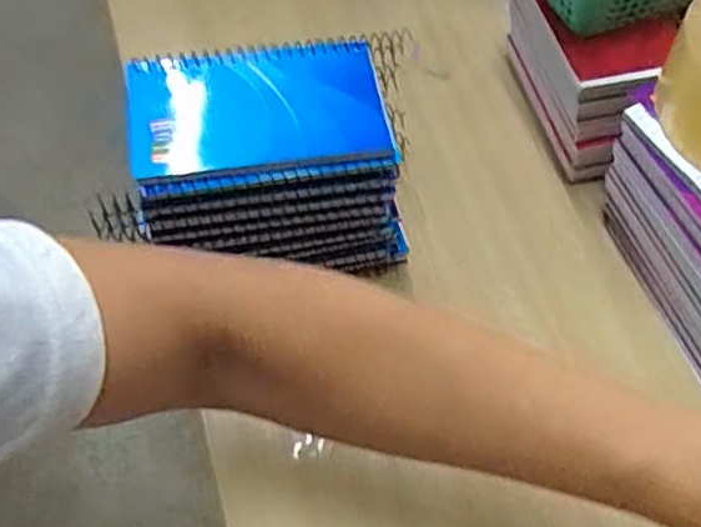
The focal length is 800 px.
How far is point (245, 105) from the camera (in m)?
0.41
